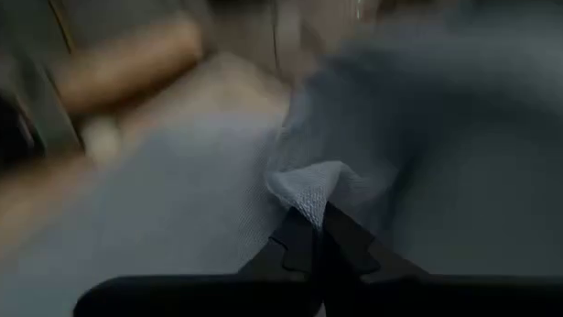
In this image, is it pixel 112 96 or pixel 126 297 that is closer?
pixel 126 297

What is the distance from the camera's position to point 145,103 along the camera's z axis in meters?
0.607

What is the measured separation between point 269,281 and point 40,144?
0.628 m

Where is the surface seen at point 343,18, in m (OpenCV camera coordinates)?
(0.439, -0.984, 2.087)

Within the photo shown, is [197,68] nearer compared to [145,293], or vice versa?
[145,293]

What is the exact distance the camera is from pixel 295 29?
2.000 m

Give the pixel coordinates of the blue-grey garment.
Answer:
(305, 191)

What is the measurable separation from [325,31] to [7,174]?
190.7 cm

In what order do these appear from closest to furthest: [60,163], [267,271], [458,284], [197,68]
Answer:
1. [458,284]
2. [267,271]
3. [60,163]
4. [197,68]

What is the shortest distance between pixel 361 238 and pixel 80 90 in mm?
717

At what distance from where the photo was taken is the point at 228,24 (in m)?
2.003

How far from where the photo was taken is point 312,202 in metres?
0.093

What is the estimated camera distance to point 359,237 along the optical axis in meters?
0.075

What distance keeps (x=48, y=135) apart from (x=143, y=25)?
5.688ft

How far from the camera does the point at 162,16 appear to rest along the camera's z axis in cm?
202.2

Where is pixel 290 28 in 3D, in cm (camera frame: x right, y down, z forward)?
(6.2, -87.4, 200.4)

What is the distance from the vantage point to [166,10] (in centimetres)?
206.9

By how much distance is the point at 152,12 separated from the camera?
80.71 inches
